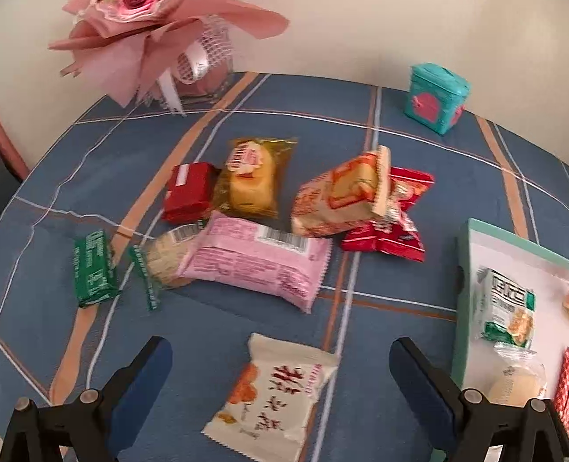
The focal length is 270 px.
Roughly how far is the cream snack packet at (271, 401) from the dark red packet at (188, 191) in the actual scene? 19.4 cm
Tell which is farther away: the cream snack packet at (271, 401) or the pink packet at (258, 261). the pink packet
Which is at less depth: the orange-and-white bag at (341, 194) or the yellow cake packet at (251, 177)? the orange-and-white bag
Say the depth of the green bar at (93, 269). 19.7 cm
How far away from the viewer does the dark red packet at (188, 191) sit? 24.3 cm
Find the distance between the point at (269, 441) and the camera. 13.2 cm
